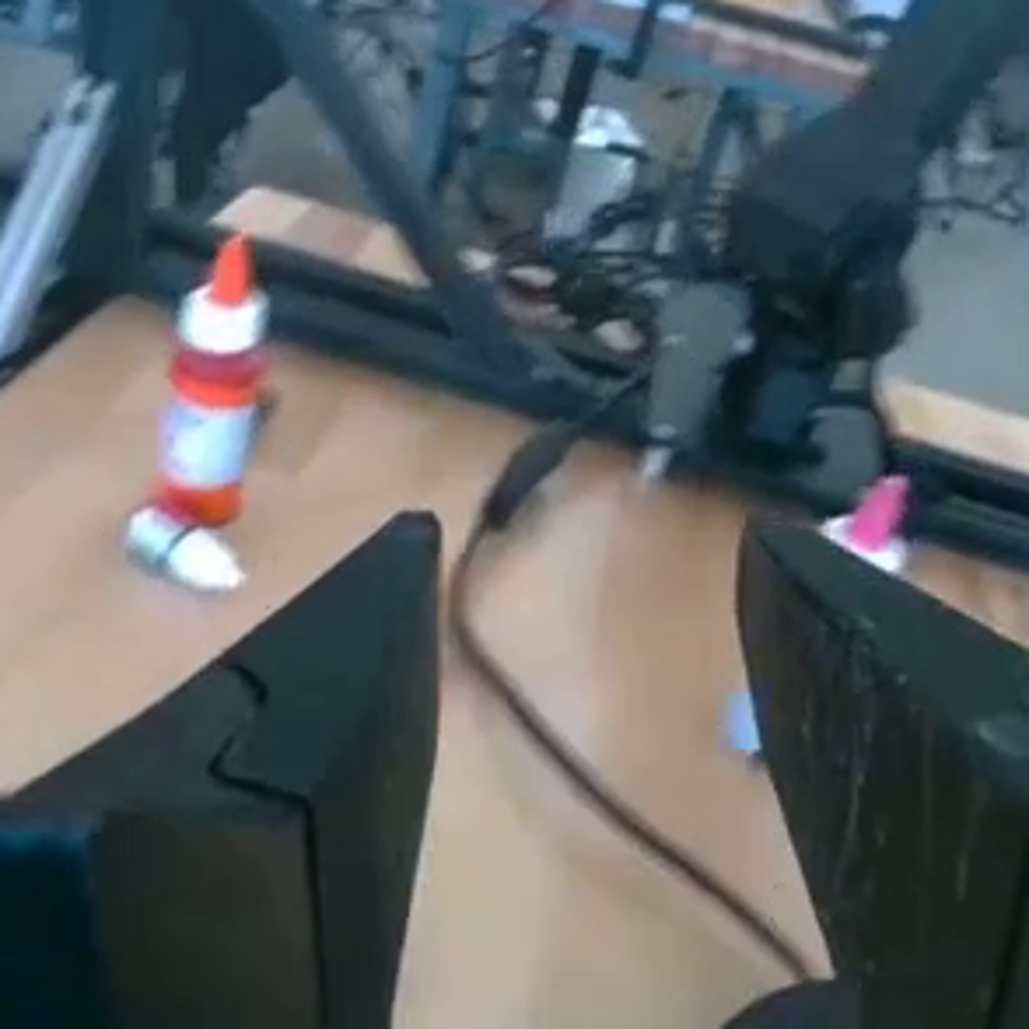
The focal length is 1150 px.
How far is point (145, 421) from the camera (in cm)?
50.7
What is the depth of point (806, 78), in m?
1.60
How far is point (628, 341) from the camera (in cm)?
65.6
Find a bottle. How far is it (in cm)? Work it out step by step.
Pixel: (208, 421)
Endpoints: (196, 522), (235, 234)
Span in pixels = sqrt((235 - 196)^2 + (522 - 234)^2) = 291 px
True span: about 11.2 cm
Distance from the camera = focal length * true span / span in pixels = 1150 * 11.2 / 291 = 44.3 cm
